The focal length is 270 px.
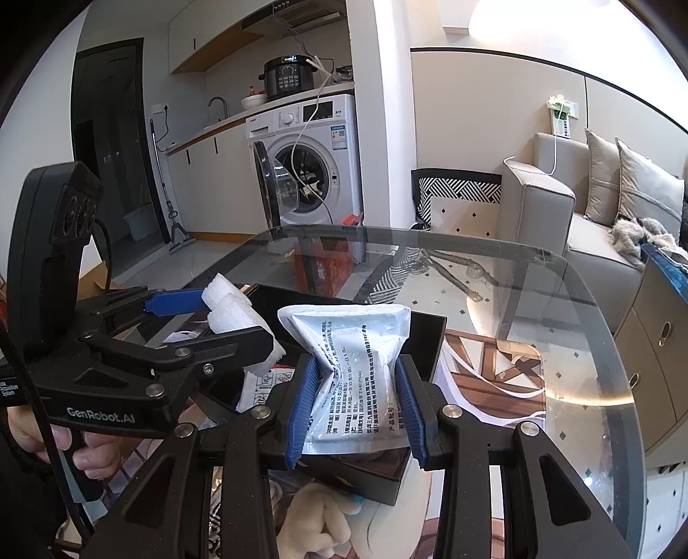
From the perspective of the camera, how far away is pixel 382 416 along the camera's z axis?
109 mm

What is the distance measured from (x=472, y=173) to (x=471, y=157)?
0.309ft

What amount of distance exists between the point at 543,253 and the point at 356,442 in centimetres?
50.2

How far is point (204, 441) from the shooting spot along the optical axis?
0.209 feet

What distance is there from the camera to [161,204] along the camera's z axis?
5.561ft

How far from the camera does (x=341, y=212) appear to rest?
1.176m

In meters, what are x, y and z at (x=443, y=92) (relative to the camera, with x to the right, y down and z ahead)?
(0.489, -1.154, 1.090)

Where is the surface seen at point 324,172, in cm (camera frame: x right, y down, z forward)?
(-14.8, -57.1, 110.3)

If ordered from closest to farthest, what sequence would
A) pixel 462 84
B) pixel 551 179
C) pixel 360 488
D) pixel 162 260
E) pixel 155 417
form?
pixel 155 417 → pixel 360 488 → pixel 551 179 → pixel 462 84 → pixel 162 260

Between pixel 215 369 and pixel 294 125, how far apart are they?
123.6cm

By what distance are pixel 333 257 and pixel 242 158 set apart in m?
1.321

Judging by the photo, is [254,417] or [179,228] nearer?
[254,417]

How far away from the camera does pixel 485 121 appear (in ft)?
3.587

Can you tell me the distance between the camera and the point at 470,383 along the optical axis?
0.214 metres

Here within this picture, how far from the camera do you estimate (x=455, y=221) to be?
1.513 m

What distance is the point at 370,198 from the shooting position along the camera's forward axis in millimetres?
1131

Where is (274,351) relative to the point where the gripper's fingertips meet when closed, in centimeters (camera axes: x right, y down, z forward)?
(-4.6, -0.7, 0.9)

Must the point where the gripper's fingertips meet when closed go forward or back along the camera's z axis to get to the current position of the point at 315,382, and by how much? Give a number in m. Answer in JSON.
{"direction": "back", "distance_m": 0.019}

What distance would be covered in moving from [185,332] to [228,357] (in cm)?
27.0

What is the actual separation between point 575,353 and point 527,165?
1.238 m

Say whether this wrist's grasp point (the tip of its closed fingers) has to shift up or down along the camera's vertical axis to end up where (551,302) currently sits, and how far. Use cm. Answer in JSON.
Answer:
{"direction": "up", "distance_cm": 3.0}

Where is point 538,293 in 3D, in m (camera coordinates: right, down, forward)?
(0.292, -0.008, 0.352)

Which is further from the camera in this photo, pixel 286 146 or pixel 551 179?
pixel 286 146

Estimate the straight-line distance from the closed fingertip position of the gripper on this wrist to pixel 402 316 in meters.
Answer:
0.035

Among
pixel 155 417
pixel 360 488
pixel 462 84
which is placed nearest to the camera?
pixel 155 417

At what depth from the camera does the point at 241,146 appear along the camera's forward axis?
1.282m

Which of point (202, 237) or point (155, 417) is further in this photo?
point (202, 237)
